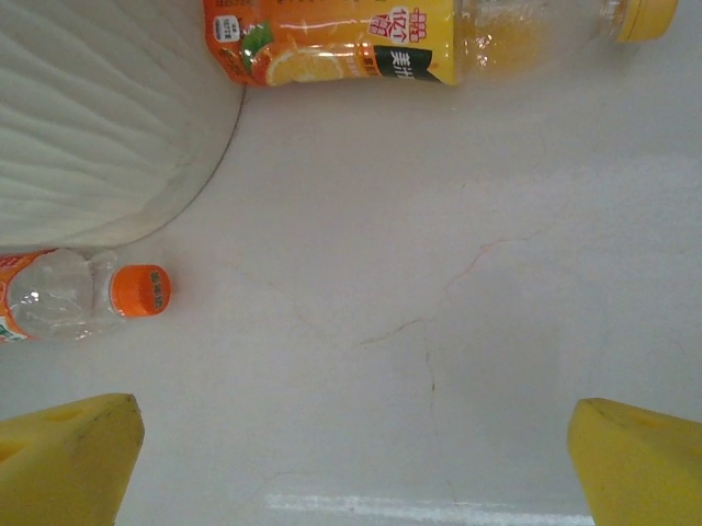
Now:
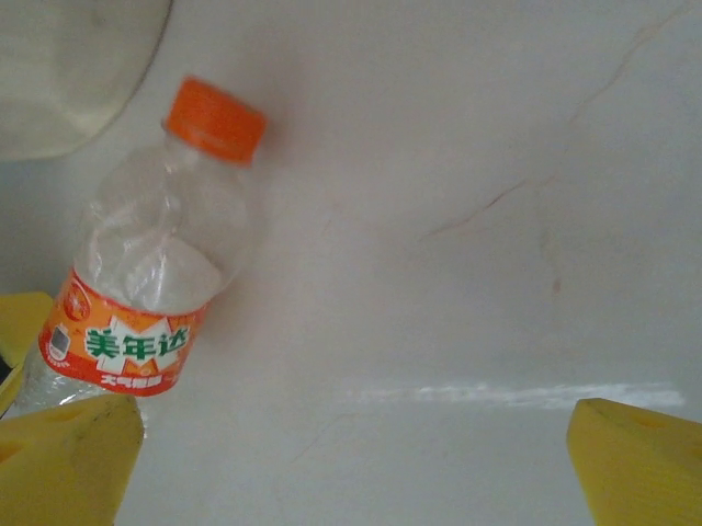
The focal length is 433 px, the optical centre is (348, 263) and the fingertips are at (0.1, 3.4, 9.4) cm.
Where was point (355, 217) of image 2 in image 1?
[313, 325]
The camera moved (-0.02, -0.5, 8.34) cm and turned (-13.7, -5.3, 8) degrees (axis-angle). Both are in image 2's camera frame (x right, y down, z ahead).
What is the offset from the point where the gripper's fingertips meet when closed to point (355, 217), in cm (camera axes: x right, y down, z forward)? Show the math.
Match in image 1: (313, 325)
Lens distortion: small
With the camera's turn undone = (313, 325) rotated by (13.7, 5.3, -8) degrees = (355, 223)
Disparity in y = 223 - 217 = 6 px, too small to triangulate
Depth by eye ≈ 16.0 cm
Right of the camera = (x - centre x) * depth / focal length = (355 - 348) * 16.0 / 433 = 0.3 cm
Down from the camera = (y - centre y) * depth / focal length = (217 - 263) * 16.0 / 433 = -1.7 cm
Offset = (right, down, depth) - fingertips = (0.3, -1.7, 16.0) - (0.1, 3.4, 9.4) = (0.2, -5.1, 6.6) cm
Between the fingers? no
